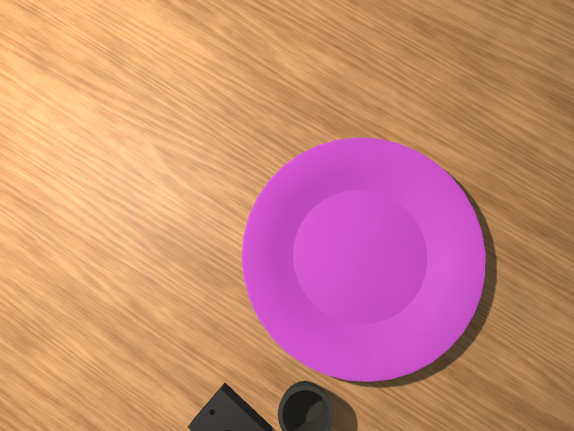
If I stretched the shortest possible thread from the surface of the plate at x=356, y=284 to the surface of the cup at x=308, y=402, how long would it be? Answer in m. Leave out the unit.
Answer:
0.013
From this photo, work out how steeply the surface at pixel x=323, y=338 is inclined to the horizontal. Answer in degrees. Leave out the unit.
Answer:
24
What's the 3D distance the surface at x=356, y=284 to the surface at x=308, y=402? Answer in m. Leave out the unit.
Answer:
0.133
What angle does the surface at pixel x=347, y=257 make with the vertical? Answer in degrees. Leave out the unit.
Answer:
90
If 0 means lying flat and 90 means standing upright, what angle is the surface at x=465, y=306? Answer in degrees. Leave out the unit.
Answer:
25
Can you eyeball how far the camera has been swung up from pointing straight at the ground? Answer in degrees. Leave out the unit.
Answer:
8
